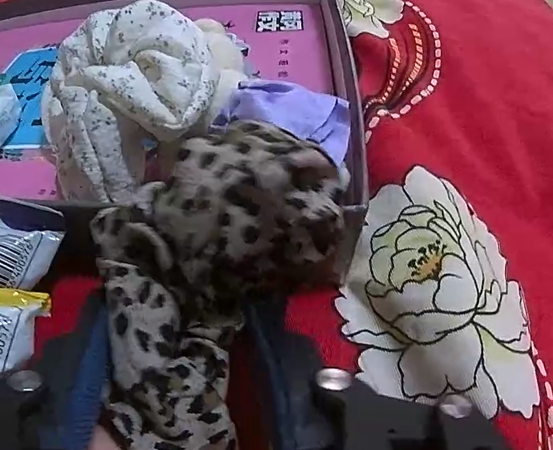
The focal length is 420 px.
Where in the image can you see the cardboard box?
(344, 68)

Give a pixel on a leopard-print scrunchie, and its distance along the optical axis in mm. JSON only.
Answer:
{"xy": [186, 295], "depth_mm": 104}

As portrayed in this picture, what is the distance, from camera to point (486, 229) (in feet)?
0.534

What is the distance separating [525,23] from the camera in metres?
0.276

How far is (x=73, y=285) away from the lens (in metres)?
0.144

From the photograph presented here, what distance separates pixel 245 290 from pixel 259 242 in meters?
0.016

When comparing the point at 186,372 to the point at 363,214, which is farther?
the point at 363,214

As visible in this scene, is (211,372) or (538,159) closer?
(211,372)

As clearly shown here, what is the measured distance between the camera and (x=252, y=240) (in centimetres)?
10.0

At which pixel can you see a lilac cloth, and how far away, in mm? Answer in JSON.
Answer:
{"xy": [289, 116], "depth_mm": 137}

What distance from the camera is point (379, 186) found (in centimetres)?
16.7

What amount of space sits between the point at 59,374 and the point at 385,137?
0.157 m

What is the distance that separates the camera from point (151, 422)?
96 millimetres

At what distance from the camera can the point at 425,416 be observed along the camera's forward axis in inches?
3.04

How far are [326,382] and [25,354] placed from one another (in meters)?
0.073

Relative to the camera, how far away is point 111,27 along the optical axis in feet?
0.495

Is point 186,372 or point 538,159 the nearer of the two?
point 186,372

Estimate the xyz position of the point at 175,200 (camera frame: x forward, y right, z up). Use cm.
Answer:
(9.9, -2.4, 0.6)

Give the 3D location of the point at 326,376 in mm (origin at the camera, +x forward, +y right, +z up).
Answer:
(85, 12, -32)

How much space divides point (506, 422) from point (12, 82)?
0.323m
